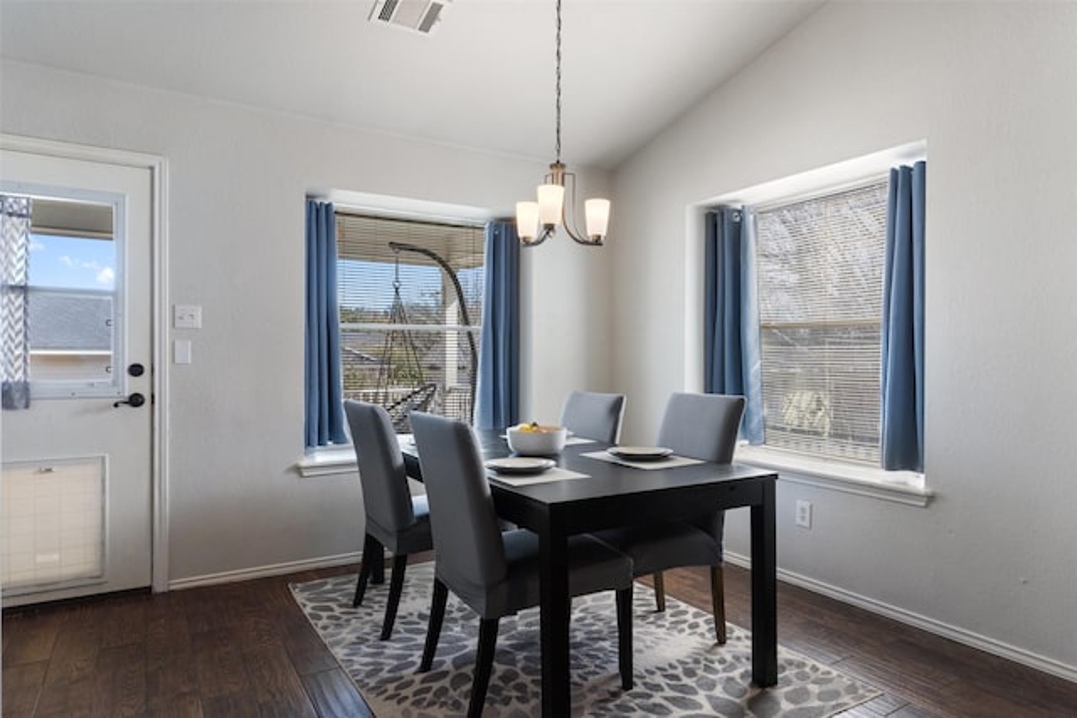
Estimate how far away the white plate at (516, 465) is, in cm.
225.8
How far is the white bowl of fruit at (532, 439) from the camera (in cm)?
261.3
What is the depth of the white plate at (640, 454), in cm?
252.6
